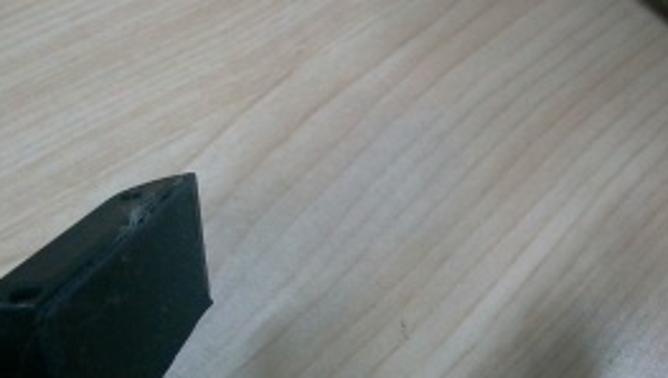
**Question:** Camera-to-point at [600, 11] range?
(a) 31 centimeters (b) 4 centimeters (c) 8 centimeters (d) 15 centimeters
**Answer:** d

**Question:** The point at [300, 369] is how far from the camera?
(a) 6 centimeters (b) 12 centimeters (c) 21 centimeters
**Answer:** b

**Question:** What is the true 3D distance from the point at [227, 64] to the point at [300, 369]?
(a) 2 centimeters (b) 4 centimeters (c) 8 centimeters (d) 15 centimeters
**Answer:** c

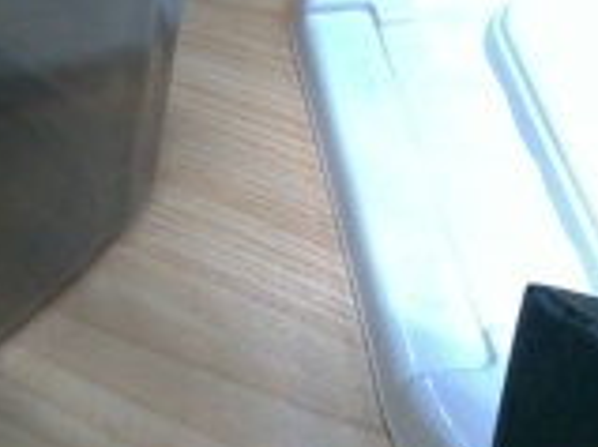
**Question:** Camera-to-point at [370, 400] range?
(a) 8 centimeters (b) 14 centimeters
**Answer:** b

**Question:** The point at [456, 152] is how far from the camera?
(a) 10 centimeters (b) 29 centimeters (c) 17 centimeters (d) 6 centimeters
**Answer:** c

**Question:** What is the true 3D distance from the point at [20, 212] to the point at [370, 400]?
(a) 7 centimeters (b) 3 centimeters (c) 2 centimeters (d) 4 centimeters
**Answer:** a

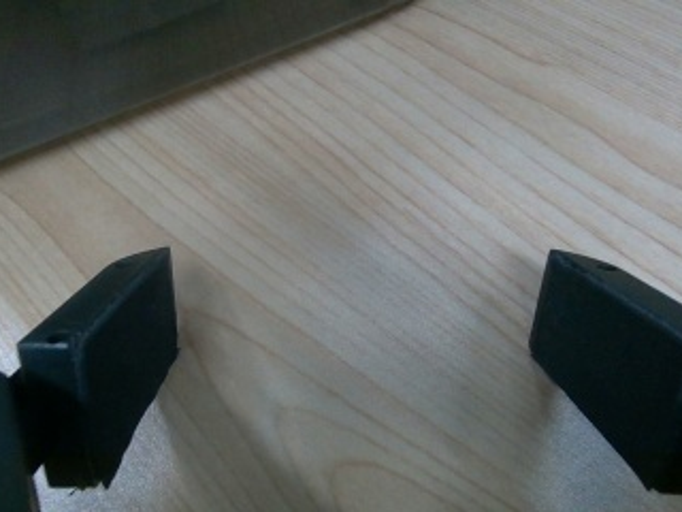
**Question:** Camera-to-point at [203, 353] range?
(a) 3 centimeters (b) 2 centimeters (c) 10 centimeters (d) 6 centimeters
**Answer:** c

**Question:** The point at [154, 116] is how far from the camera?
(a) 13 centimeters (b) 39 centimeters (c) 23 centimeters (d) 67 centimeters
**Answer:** a

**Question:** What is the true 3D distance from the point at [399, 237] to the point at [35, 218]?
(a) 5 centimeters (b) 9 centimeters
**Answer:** b

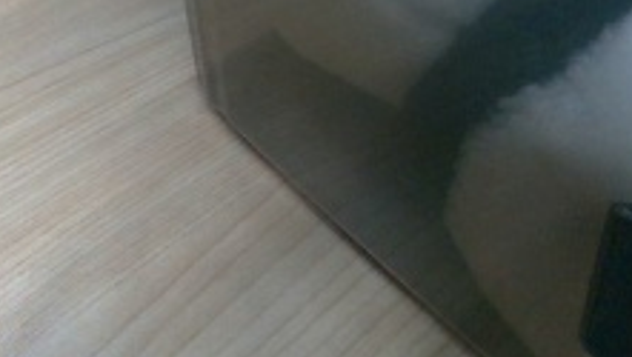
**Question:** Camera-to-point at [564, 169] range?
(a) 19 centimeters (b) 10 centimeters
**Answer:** b

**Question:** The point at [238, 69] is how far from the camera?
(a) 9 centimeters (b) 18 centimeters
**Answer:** b

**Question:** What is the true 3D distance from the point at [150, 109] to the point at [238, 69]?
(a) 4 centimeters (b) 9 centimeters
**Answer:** a

